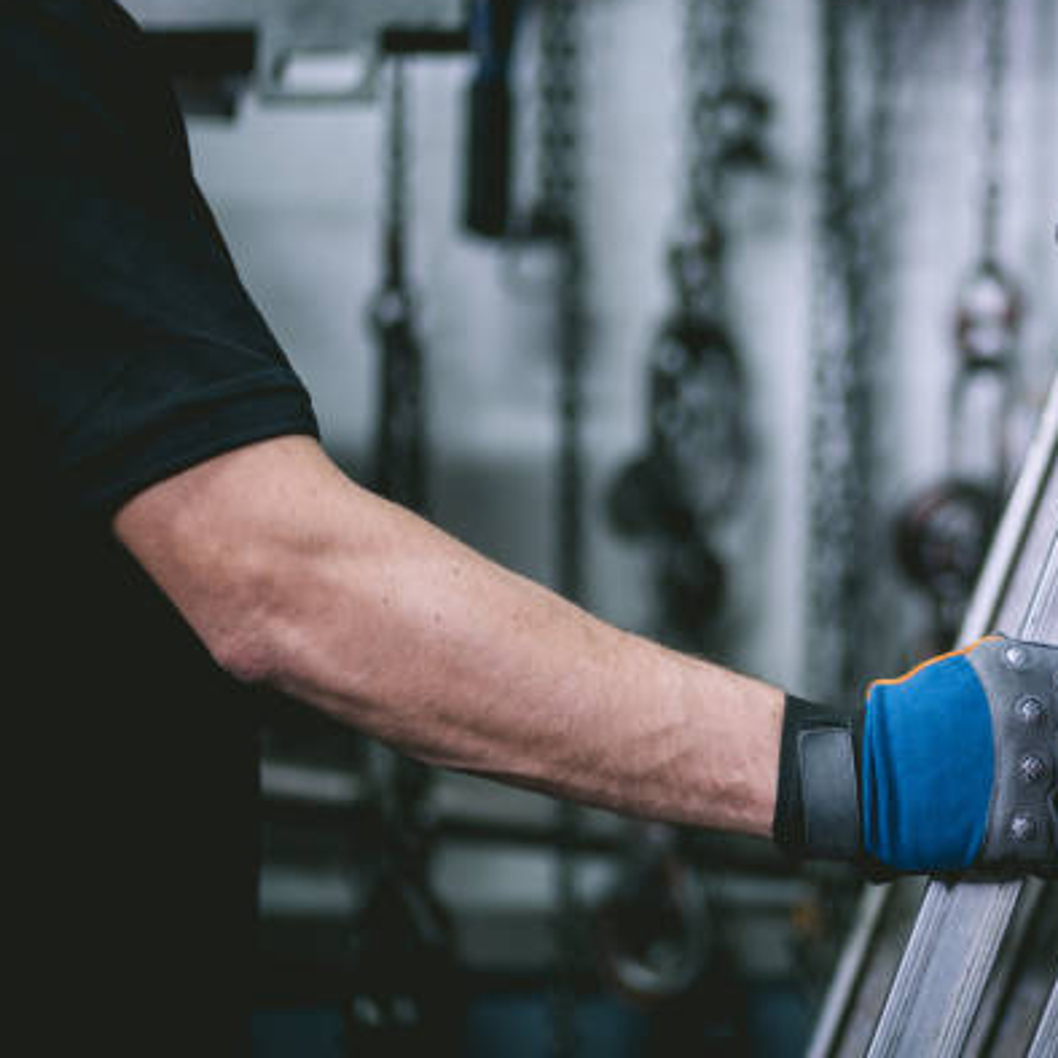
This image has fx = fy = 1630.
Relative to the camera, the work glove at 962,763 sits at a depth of 0.71 metres.
